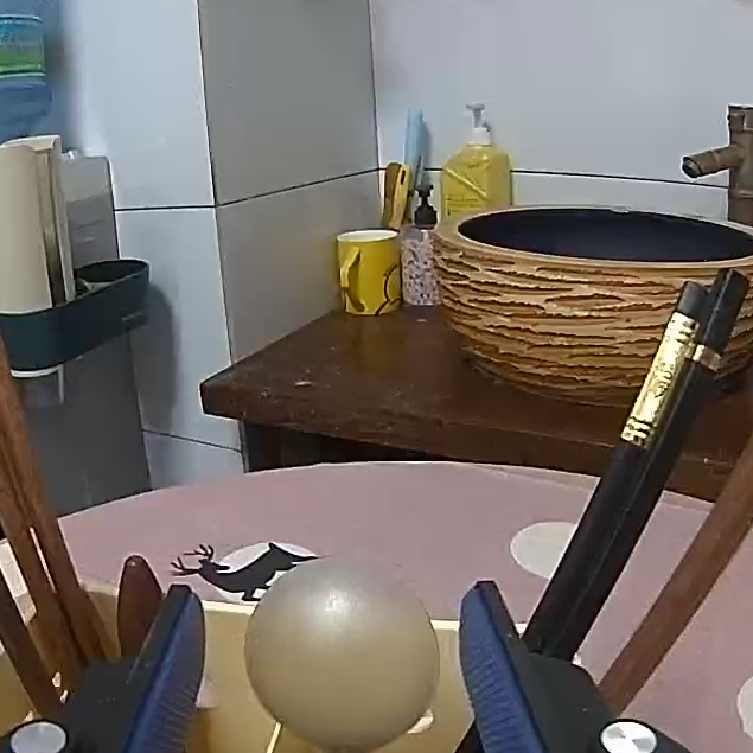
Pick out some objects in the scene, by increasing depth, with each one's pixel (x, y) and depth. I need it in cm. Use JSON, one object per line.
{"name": "yellow pump bottle", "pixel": [476, 177], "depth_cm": 93.8}
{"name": "yellow mug", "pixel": [369, 261], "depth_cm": 94.6}

